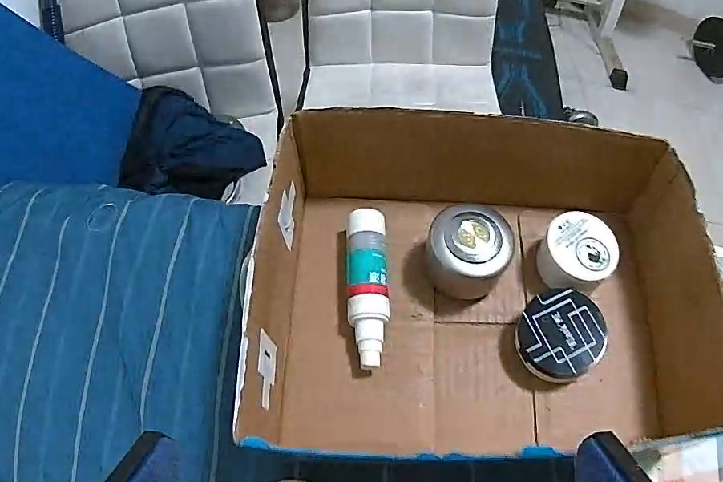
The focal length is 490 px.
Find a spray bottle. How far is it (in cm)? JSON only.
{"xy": [366, 283], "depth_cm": 38.1}
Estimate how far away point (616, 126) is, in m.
1.496
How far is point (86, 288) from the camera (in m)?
0.402
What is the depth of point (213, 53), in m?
0.792
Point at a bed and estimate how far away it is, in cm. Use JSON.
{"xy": [50, 326], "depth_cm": 38.4}
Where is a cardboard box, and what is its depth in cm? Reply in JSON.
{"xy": [705, 309], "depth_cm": 31.8}
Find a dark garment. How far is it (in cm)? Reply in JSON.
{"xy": [191, 140], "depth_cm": 78.6}
